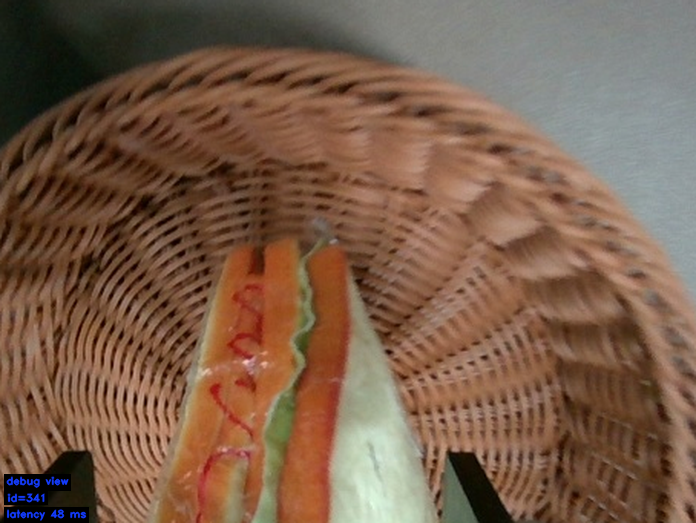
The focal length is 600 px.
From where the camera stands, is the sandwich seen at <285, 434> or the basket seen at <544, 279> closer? The sandwich.
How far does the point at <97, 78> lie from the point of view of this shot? 9.1 inches.
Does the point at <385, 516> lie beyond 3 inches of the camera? Yep.
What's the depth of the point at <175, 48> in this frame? 8.9 inches.
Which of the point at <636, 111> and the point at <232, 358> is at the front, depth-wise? The point at <232, 358>.
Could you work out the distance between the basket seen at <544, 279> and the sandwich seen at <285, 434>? 4.4 inches.
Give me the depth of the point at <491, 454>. 9.6 inches.
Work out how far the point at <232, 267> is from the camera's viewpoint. 8.3 inches.
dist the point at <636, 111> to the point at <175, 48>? 6.8 inches.
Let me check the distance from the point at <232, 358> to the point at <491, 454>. 5.0 inches.
